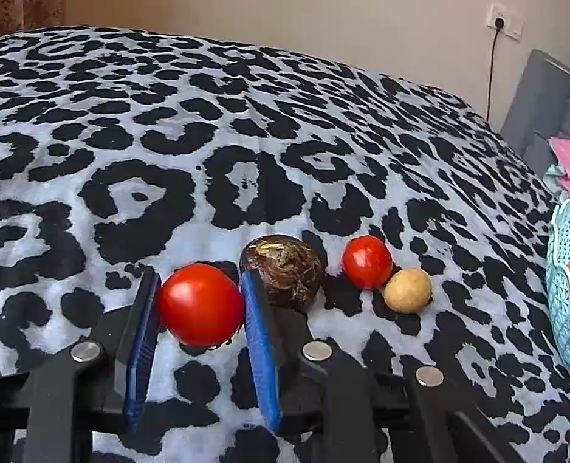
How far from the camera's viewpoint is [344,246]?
9.16 inches

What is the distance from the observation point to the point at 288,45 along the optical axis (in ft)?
3.579

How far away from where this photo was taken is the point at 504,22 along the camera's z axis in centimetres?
104.3

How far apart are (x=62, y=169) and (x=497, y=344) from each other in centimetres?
30.1

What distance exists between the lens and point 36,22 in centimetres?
84.7

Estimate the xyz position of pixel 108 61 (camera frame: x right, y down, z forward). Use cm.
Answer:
(-17.8, -17.6, 32.8)

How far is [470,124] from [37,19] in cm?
121.2

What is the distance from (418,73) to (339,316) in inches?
47.92

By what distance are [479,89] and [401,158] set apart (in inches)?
46.22

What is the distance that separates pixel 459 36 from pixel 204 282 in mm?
1351

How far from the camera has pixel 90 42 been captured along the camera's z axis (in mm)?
347

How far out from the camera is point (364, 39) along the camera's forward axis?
1.089 meters

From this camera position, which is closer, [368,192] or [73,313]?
[73,313]

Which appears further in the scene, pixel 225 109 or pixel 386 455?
pixel 225 109

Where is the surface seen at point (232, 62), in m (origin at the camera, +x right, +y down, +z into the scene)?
(-0.054, -0.189, 0.388)

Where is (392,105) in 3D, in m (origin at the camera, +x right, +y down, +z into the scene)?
(0.141, -0.151, 0.438)

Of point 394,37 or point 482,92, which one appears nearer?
point 394,37

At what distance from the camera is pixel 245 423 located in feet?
0.464

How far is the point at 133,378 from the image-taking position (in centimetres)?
7.4

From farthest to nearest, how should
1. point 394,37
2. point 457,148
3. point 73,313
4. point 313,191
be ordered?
point 394,37 → point 457,148 → point 313,191 → point 73,313

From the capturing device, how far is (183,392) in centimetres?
14.2

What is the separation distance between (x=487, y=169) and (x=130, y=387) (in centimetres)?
41.7

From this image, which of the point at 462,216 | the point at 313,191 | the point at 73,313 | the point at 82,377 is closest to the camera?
the point at 82,377
